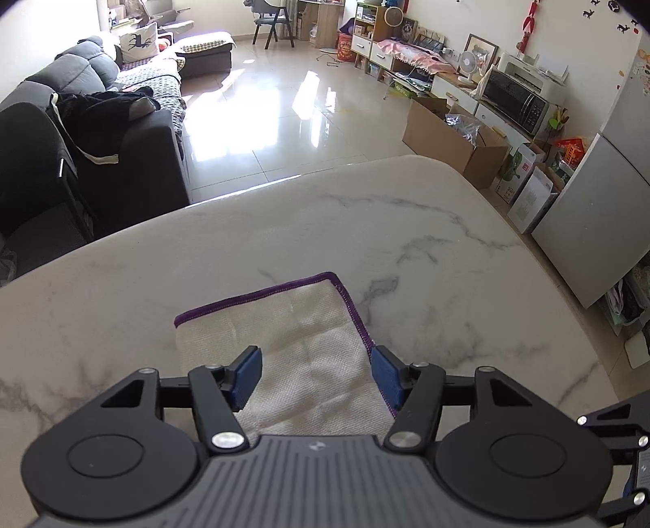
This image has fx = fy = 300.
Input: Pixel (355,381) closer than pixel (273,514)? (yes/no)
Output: No
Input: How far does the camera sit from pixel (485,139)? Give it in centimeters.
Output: Approximately 143.9 cm
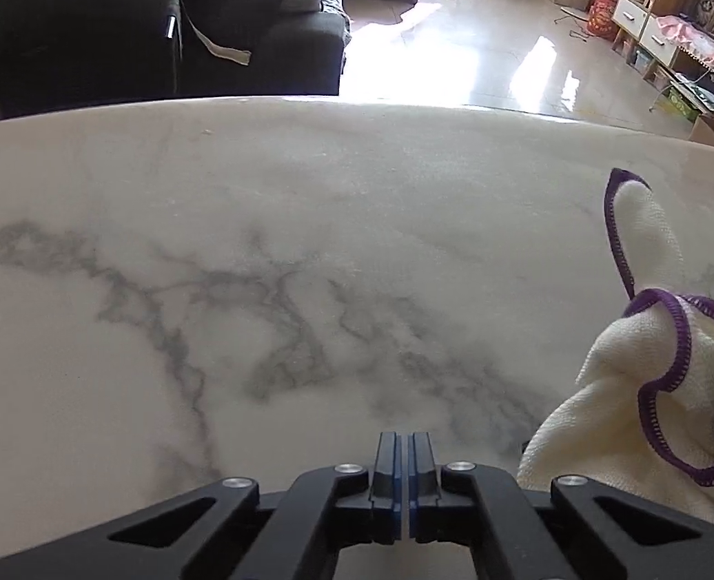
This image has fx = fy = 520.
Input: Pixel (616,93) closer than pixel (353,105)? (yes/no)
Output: No
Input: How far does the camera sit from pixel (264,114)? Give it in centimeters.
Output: Approximately 30.8 cm
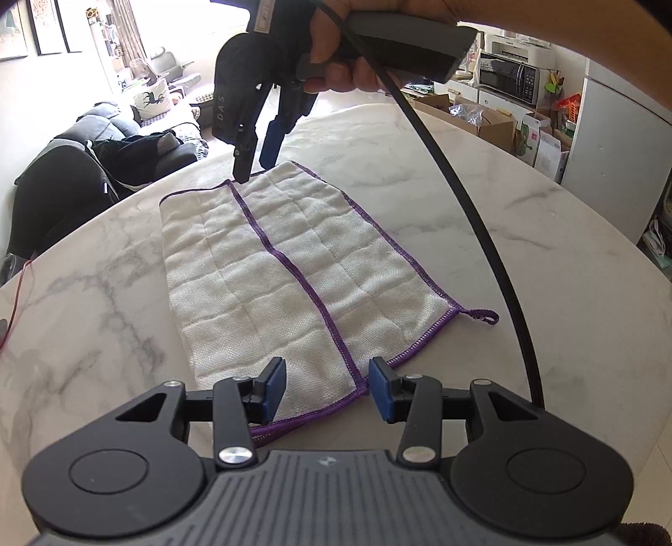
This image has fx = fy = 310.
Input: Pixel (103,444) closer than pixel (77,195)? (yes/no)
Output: Yes
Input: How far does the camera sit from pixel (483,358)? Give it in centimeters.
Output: Approximately 17.6 cm
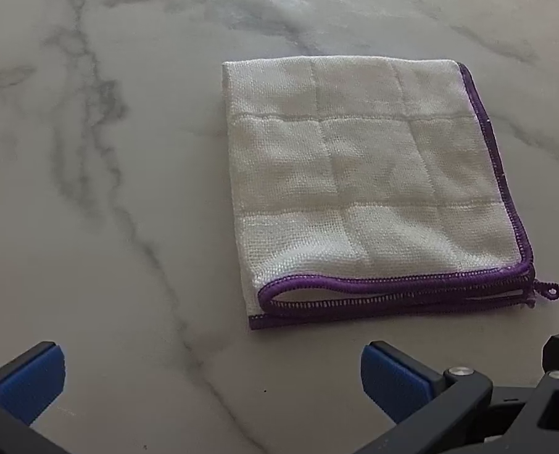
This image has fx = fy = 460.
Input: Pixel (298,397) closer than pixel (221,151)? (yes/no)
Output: Yes
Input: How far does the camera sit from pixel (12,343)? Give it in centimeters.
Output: Approximately 17.2 cm
